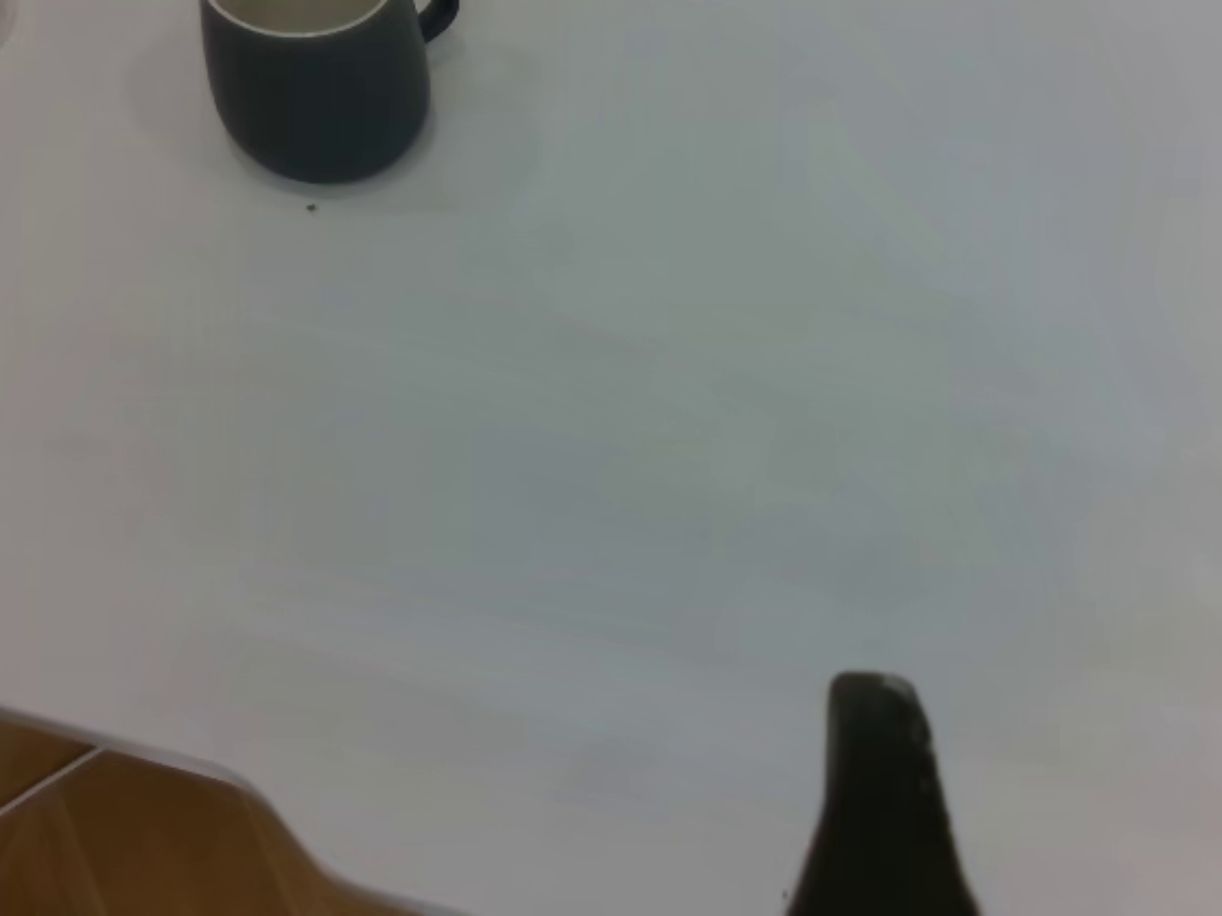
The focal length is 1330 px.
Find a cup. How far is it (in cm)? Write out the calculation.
Position in the image: (315, 36)
Endpoints: (204, 33), (425, 59)
Apparent size = √((425 − 204)² + (59 − 33)²) = 223 px
Physical size ≈ 9.2 cm
Distance from the camera = focal length × physical size ÷ apparent size = 1330 × 9.2 ÷ 223 = 54.9 cm
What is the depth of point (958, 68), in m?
0.656
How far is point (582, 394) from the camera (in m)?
0.549
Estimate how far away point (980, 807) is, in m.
0.468
